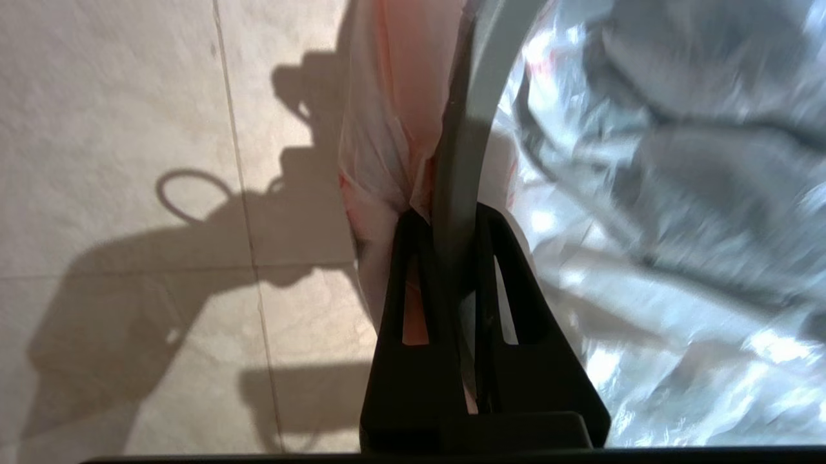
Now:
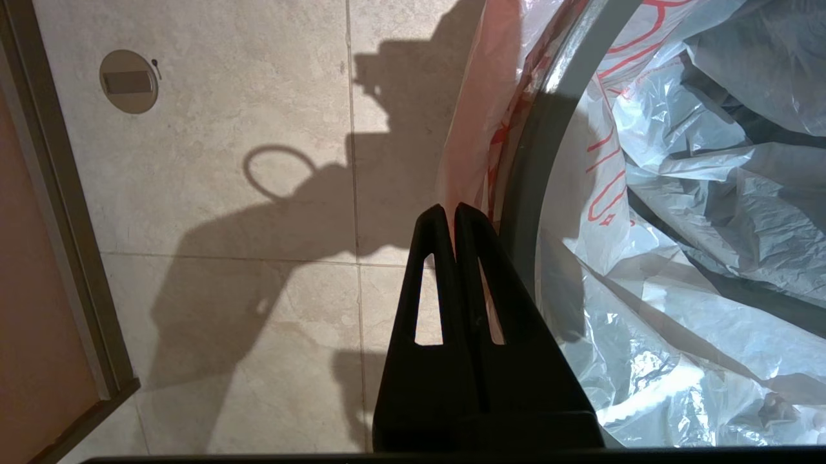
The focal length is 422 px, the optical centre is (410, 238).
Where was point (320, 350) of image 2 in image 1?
[221, 367]
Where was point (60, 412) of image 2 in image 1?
out of view
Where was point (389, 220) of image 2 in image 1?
[283, 216]
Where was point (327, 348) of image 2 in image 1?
[229, 364]
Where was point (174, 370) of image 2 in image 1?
[43, 413]
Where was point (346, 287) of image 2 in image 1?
[243, 294]
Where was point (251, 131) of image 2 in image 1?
[111, 124]
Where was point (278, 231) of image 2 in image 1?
[157, 238]
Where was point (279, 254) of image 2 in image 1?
[161, 264]
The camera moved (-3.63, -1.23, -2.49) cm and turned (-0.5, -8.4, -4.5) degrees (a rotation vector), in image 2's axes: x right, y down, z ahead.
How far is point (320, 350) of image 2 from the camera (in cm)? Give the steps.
Same point in image 1: (221, 367)
Lens distortion: small
Corrected for the turn = (221, 367) rotated by (0.5, 8.4, 4.5) degrees = (283, 344)
Parallax in x = 283 - 320 = -37 px
Pixels from centre = 283 - 410 = -127 px
Depth = (focal length · move right - pixels from centre · move ahead) / parallax = (422 · (-3.63) - (-127) · (-2.49)) / (-37) = (-1531.86 - 316.23) / (-37) = -1848.09 / (-37) = 49.9 cm
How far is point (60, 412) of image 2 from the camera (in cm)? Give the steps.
Same point in image 1: out of view, so can't triangulate
Depth by eye ≈ 44.5 cm
